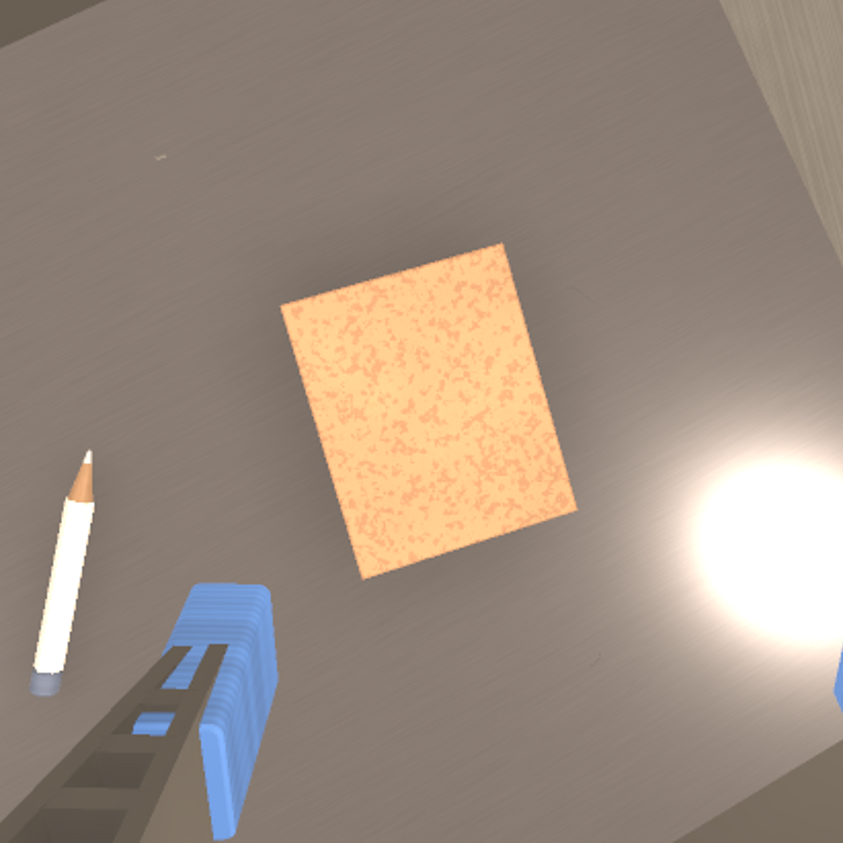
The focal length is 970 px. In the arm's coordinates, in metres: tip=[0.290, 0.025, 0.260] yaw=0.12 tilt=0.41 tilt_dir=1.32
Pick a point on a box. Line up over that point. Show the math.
Box: at (429, 409)
Going straight down, the gripper lands at: (413, 427)
Error right in the image ≈ 0.006 m
Error up in the image ≈ 0.006 m
Image right, in the arm's axes = (cos(yaw), sin(yaw)) = (cos(0.12), sin(0.12)) = (0.993, 0.120)
Image up, in the arm's axes = (-sin(yaw), cos(yaw)) = (-0.120, 0.993)
Move = error right × image right + error up × image up = 0.006 × (0.993, 0.120) + 0.006 × (-0.120, 0.993) = (0.005, 0.007) m
New position = tip + move = (0.290, 0.025) + (0.005, 0.007) = (0.295, 0.032) m
Length of the move = √(0.005² + 0.007²) = 0.009 m
Lined up to begin with (within 0.02 m)? 0.009 < 0.02, so yes
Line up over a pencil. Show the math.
Pencil: at (64, 585)
Going straight down, the gripper lands at: (413, 427)
Error right in the image ≈ -0.126 m
Error up in the image ≈ -0.062 m
Image right, in the arm's axes = (cos(yaw), sin(yaw)) = (cos(0.12), sin(0.12)) = (0.993, 0.120)
Image up, in the arm's axes = (-sin(yaw), cos(yaw)) = (-0.120, 0.993)
Move = error right × image right + error up × image up = -0.126 × (0.993, 0.120) + (-0.062) × (-0.120, 0.993) = (-0.118, -0.077) m
New position = tip + move = (0.290, 0.025) + (-0.118, -0.077) = (0.172, -0.052) m
Length of the move = √((-0.118)² + (-0.077)²) = 0.141 m
Lined up to begin with (within 0.02 m)? 0.141 ≥ 0.02, so no
